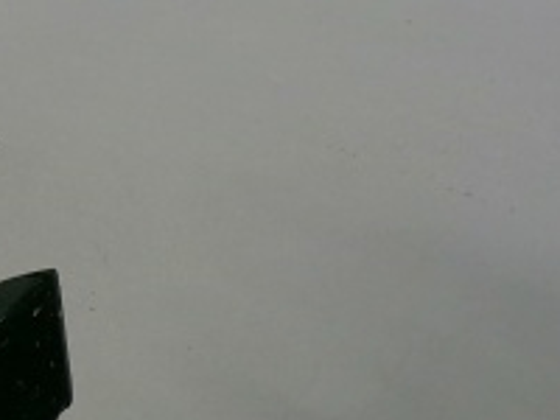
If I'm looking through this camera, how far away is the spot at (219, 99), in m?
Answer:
0.244 m
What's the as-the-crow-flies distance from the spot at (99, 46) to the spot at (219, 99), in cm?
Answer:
7.4 cm
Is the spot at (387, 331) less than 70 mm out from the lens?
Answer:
nope
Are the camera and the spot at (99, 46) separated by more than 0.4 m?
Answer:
nope
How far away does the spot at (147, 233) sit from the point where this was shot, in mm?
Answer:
196 mm
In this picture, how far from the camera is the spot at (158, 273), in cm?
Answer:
18.5 cm
